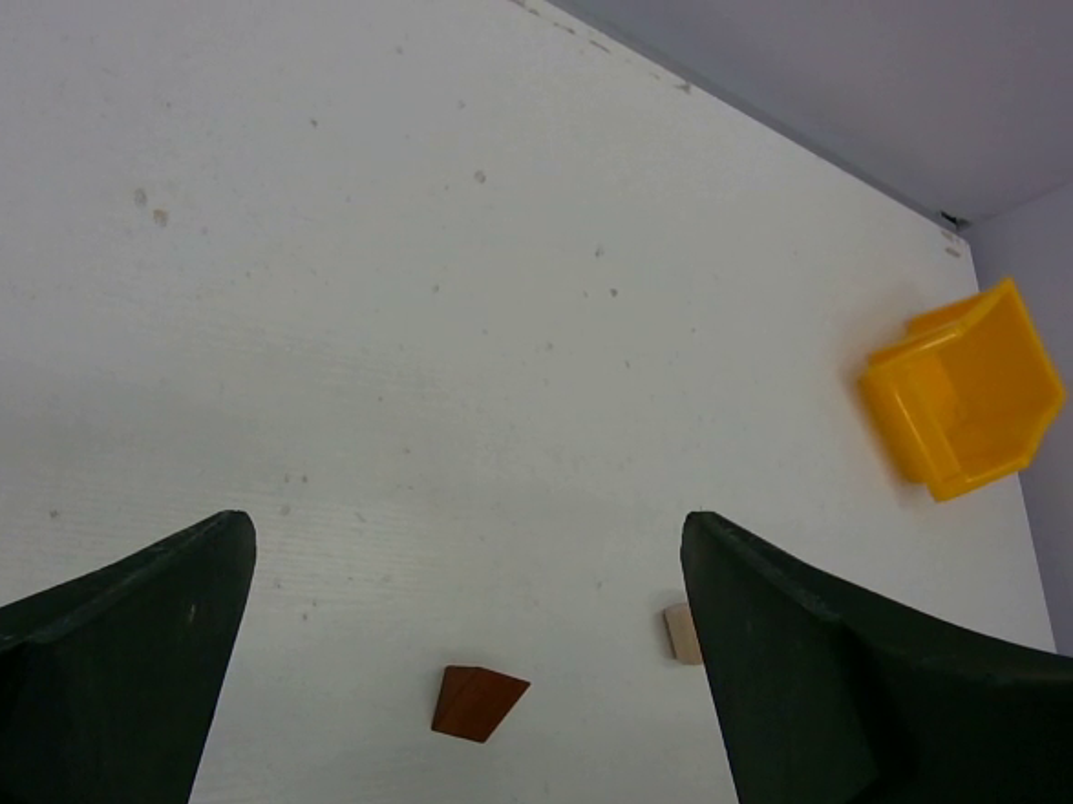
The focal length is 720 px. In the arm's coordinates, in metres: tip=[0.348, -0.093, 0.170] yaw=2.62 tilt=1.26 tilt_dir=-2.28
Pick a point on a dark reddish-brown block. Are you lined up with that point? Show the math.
Dark reddish-brown block: pixel (479, 702)
Where the gripper would land if lowered vertically: (253, 636)
Gap right in the picture ≈ 0.103 m
Gap up in the picture ≈ -0.024 m
Picture right, in the arm's axes = (cos(yaw), sin(yaw)) = (cos(2.62), sin(2.62)) = (-0.867, 0.498)
Picture up, in the arm's axes = (-sin(yaw), cos(yaw)) = (-0.498, -0.867)
Move = gap right · picture right + gap up · picture up = 0.103 · (-0.867, 0.498) + (-0.024) · (-0.498, -0.867) = (-0.077, 0.072) m
New position = tip + move = (0.348, -0.093) + (-0.077, 0.072) = (0.271, -0.021) m
Length of the move = √((-0.077)² + 0.072²) = 0.105 m
Lined up (within 0.02 m)? 0.105 ≥ 0.02, so no
